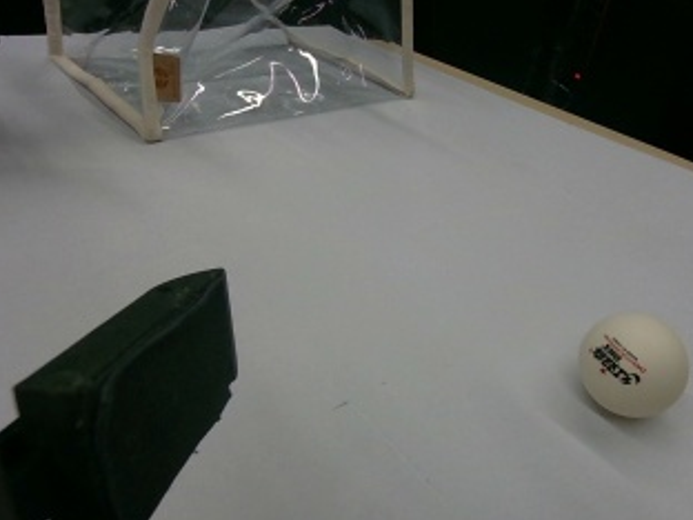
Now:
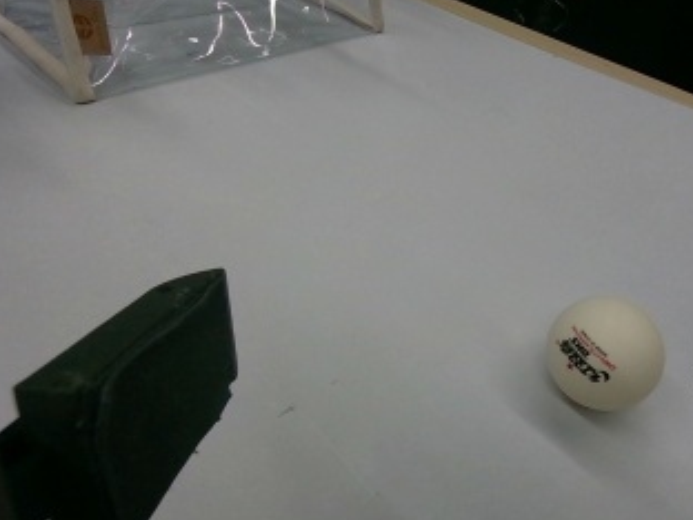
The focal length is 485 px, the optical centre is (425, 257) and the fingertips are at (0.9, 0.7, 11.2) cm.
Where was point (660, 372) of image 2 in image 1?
[686, 377]
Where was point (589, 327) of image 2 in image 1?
[620, 335]
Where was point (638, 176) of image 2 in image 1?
[650, 225]
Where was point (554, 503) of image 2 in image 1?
[590, 498]
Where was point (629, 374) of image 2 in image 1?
[658, 377]
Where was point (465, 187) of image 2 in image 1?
[492, 227]
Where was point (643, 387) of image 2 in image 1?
[671, 392]
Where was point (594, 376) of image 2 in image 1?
[625, 378]
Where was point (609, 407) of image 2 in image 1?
[639, 413]
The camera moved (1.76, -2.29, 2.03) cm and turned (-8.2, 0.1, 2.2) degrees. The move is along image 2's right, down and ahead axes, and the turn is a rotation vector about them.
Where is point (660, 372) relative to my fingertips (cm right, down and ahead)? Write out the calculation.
Match in image 1: (686, 377)
Lens distortion: small
With the camera's turn undone = (686, 377) rotated by (8.2, -0.1, -2.2) degrees = (682, 296)
Parallax in y = 296 - 372 = -76 px
Pixels from centre = 296 - 257 = 39 px
Depth = (focal length * move down - pixels from centre * move ahead) / parallax = (485 * (-2.29) - 39 * 2.03) / (-76) = (-1110.65 - 79.17) / (-76) = -1189.82 / (-76) = 15.7 cm
Right of the camera = (x - centre x) * depth / focal length = (660 - 425) * 15.7 / 485 = 7.6 cm
Down from the camera = (y - centre y) * depth / focal length = (372 - 257) * 15.7 / 485 = 3.7 cm
Offset = (right, down, depth) - fingertips = (7.6, 3.7, 15.7) - (0.9, 0.7, 11.2) = (6.7, 3.0, 4.5) cm
Would closing now pinch that exact spot? no
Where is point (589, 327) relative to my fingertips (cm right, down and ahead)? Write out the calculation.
Match in image 1: (620, 335)
Lens distortion: small
With the camera's turn undone = (620, 335) rotated by (8.2, -0.1, -2.2) degrees = (618, 258)
Parallax in y = 258 - 327 = -69 px
Pixels from centre = 258 - 257 = 1 px
Depth = (focal length * move down - pixels from centre * move ahead) / parallax = (485 * (-2.29) - 1 * 2.03) / (-69) = (-1110.65 - 2.03) / (-69) = -1112.68 / (-69) = 16.1 cm
Right of the camera = (x - centre x) * depth / focal length = (589 - 425) * 16.1 / 485 = 5.4 cm
Down from the camera = (y - centre y) * depth / focal length = (327 - 257) * 16.1 / 485 = 2.3 cm
Offset = (right, down, depth) - fingertips = (5.4, 2.3, 16.1) - (0.9, 0.7, 11.2) = (4.5, 1.6, 4.9) cm
Would closing now pinch that exact spot? no
